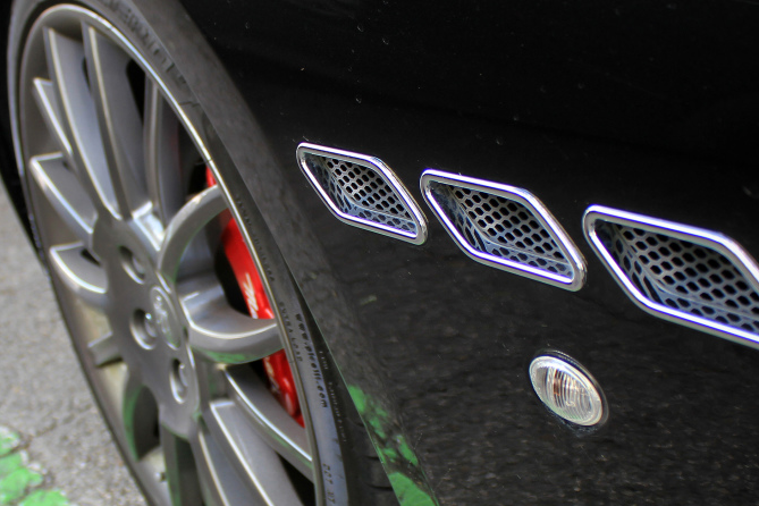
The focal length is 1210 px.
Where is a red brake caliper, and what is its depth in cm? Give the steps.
Pixel: (260, 310)
Edge pixels: (210, 170), (300, 423)
Span in pixels = √((300 − 210)² + (423 − 170)²) = 269 px
Actual span ≈ 24.6 cm
Depth = focal length × actual span / span in pixels = 1210 × 24.6 / 269 = 110.7 cm
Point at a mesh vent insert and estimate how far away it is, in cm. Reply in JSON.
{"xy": [693, 278], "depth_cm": 64.4}
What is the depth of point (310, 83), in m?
0.815
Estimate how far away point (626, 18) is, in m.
0.642
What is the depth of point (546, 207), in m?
0.686
